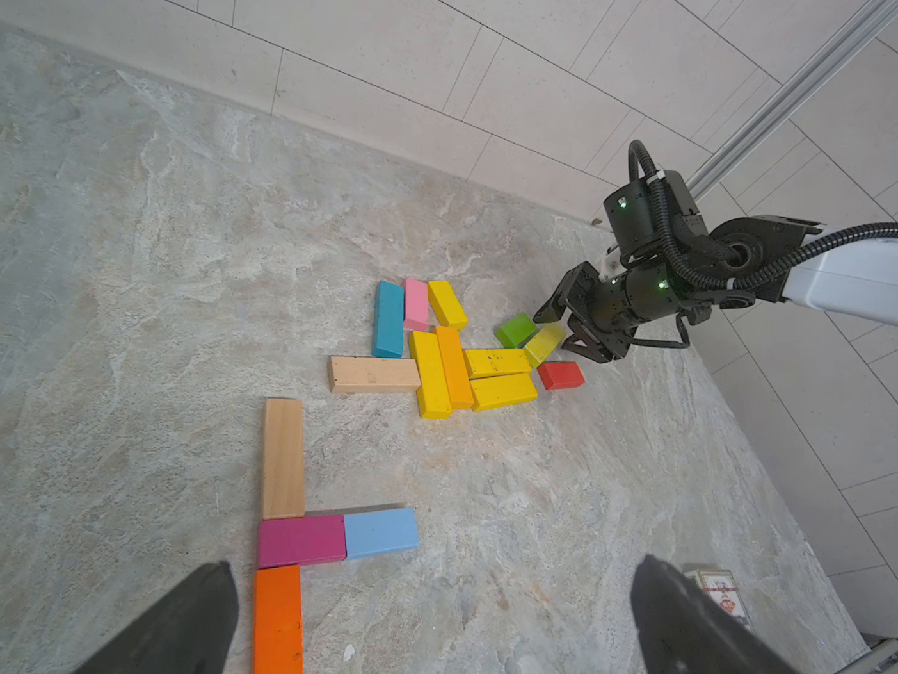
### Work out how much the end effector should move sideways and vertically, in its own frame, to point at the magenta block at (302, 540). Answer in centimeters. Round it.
The sideways and vertical offset from the gripper's axis to the magenta block at (302, 540) is 9 centimeters left and 17 centimeters down.

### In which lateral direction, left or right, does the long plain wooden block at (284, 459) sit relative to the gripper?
Left.

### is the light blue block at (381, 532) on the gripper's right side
no

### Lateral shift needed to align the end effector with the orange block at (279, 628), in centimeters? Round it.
From here, 10 centimeters left.

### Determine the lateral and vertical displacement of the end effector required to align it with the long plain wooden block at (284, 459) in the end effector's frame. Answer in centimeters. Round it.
It's 11 centimeters left and 13 centimeters down in the gripper's frame.

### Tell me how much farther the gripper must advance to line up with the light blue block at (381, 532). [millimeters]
Around 163 millimeters forward.

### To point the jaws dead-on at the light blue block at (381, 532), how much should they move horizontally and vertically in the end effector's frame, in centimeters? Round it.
The alignment correction needed for the light blue block at (381, 532) in the end effector's frame is 4 centimeters left and 18 centimeters down.

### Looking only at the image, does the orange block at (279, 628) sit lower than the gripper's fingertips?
Yes.

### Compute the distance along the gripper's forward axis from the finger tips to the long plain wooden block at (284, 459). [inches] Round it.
7 inches from the fingertips.

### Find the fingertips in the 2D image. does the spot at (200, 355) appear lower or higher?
In the 2D image, the spot at (200, 355) appears higher than the fingertips.

